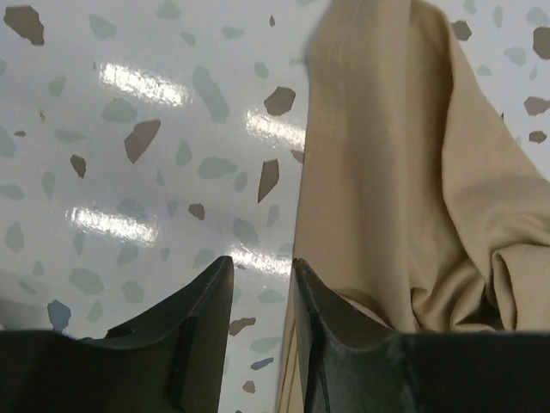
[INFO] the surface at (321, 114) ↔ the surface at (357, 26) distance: 5.2 centimetres
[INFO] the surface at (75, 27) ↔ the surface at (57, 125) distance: 5.0 centimetres
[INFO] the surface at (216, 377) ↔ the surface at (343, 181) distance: 13.8 centimetres
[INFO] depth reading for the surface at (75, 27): 16.6 centimetres
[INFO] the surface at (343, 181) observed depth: 20.7 centimetres
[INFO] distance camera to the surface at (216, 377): 10.4 centimetres
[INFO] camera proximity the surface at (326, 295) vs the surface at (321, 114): the surface at (326, 295)
